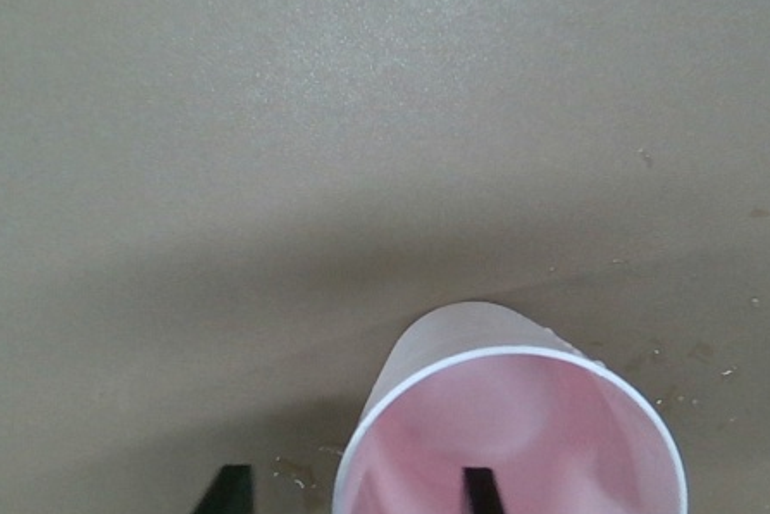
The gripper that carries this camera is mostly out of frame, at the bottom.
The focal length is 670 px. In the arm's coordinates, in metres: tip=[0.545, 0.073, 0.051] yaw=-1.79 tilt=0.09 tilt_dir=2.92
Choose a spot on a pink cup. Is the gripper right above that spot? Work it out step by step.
Pink cup: at (479, 388)
Going straight down, the gripper lands at: (356, 503)
Offset right in the image ~ 0.038 m
Offset up in the image ~ 0.005 m
Image right, in the arm's axes = (cos(yaw), sin(yaw)) = (cos(-1.79), sin(-1.79)) = (-0.217, -0.976)
Image up, in the arm's axes = (-sin(yaw), cos(yaw)) = (0.976, -0.217)
Move = offset right * image right + offset up * image up = 0.038 * (-0.217, -0.976) + 0.005 * (0.976, -0.217) = (-0.003, -0.038) m
New position = tip + move = (0.545, 0.073) + (-0.003, -0.038) = (0.542, 0.035) m
Length of the move = sqrt((-0.003)**2 + (-0.038)**2) = 0.038 m
Lined up (within 0.02 m)? 0.038 >= 0.02, so no
